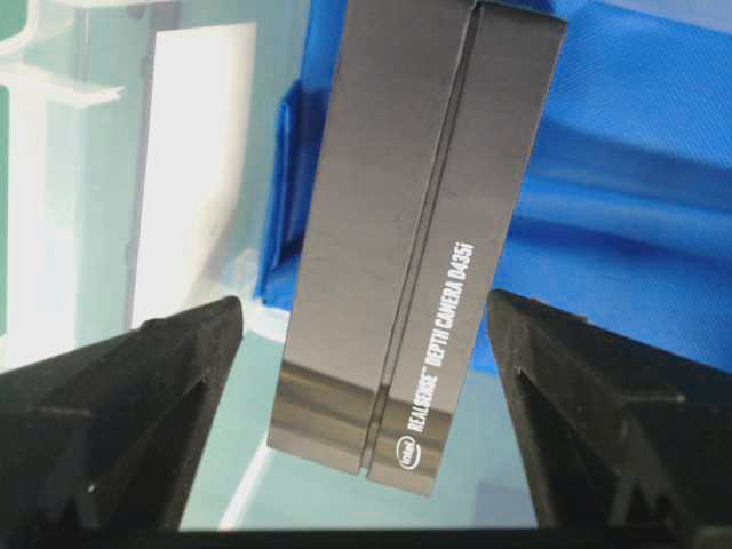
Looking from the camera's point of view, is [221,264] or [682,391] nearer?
[682,391]

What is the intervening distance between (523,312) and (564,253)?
0.512ft

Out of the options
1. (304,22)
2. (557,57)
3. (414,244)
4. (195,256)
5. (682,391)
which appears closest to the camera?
(682,391)

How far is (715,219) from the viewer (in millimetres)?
270

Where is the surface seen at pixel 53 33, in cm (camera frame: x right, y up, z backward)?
(-6.6, 5.4, -15.9)

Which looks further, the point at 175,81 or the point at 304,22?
the point at 304,22

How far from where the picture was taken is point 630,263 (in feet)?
0.92

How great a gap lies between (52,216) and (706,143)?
0.21m

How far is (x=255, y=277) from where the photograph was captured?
11.70 inches

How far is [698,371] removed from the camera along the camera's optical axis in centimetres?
10.0

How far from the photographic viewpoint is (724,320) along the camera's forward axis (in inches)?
11.07

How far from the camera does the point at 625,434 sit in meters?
0.09

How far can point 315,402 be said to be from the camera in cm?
22.5

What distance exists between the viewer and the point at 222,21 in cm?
20.8

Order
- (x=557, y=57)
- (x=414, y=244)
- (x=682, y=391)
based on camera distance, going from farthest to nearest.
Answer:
(x=414, y=244) → (x=557, y=57) → (x=682, y=391)

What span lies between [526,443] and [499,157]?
0.08 metres

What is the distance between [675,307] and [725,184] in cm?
4.9

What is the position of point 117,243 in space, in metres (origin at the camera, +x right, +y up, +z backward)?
(-0.065, 0.011, -0.196)

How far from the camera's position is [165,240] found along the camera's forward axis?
8.51 inches

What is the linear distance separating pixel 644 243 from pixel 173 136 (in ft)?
0.58

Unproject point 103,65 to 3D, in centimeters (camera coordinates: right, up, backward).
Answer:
(-5.8, 4.9, -16.8)

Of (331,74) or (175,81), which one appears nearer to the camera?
(175,81)

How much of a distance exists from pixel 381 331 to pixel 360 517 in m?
0.20
